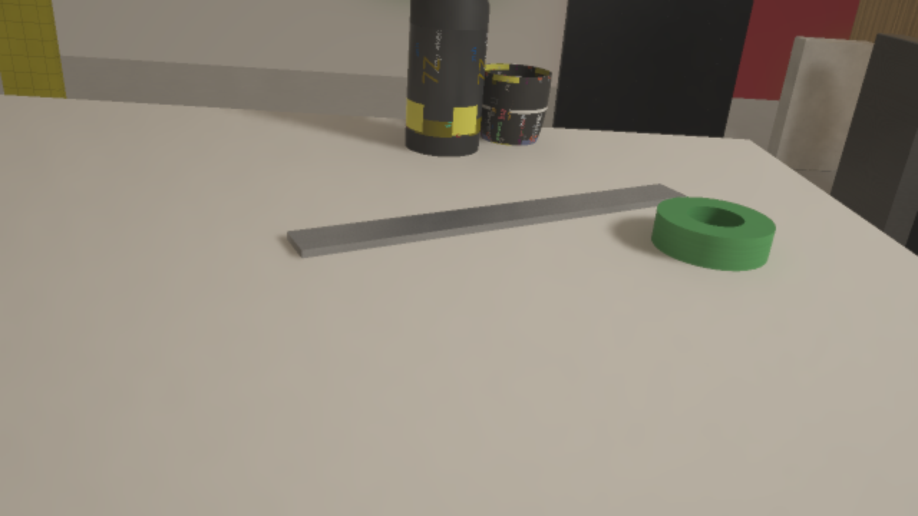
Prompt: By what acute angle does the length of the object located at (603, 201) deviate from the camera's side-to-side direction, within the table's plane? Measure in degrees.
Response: ~28 degrees

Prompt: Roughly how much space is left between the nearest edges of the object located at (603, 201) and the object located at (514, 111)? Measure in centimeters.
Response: ~12.0cm

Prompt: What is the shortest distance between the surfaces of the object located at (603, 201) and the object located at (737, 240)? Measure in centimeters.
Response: ~3.1cm

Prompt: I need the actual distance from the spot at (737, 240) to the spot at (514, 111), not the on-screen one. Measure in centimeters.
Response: ~24.1cm

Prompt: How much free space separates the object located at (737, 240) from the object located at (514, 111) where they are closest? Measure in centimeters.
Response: ~17.5cm

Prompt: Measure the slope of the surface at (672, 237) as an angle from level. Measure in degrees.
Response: ~90 degrees

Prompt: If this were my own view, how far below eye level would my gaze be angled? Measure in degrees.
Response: ~24 degrees

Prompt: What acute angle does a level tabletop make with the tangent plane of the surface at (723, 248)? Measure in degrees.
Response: ~90 degrees

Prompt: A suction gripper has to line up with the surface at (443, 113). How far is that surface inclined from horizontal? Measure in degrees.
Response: ~90 degrees

